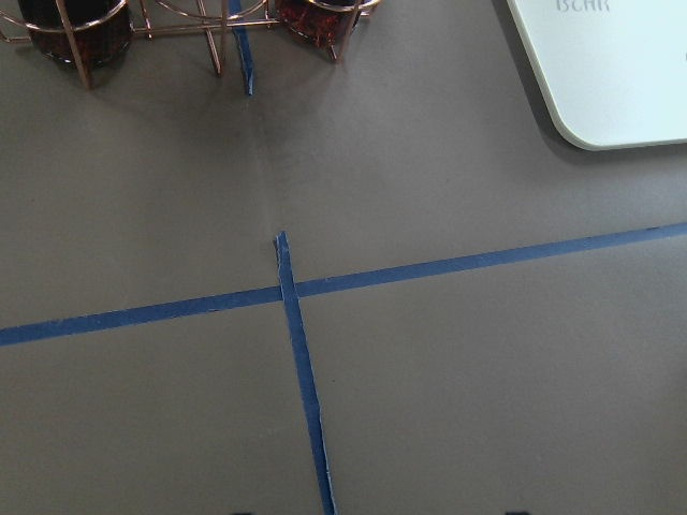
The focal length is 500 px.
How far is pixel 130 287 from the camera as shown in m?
0.30

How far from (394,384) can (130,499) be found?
16.2 cm

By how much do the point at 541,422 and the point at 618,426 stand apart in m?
0.06

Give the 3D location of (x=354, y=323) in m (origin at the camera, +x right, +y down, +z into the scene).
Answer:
(0.007, 0.041, 0.323)

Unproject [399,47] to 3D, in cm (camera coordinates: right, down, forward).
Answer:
(4.5, -17.2, 40.3)

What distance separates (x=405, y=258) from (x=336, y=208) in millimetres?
59

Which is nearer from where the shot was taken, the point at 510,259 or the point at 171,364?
the point at 171,364

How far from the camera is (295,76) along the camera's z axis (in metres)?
0.37

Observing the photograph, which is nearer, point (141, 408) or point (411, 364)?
point (141, 408)

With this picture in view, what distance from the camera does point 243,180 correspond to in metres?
0.34

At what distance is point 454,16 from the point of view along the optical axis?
42.7 centimetres

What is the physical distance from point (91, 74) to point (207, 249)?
14.5cm

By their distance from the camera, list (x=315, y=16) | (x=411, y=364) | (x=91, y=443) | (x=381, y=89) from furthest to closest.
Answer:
(x=381, y=89)
(x=315, y=16)
(x=411, y=364)
(x=91, y=443)

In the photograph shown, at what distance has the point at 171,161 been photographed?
329 millimetres

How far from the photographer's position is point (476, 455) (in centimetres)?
31.4

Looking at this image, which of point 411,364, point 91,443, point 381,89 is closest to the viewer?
point 91,443

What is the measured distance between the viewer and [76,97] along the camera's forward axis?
328mm

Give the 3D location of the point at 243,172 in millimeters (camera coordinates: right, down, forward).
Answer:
(-68, -60, 338)

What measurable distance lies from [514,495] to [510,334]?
102 millimetres

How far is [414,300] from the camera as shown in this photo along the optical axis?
0.34m

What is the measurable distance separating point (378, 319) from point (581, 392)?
0.15 meters

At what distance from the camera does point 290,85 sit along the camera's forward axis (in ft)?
1.21

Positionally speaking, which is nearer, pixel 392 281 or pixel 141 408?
pixel 141 408
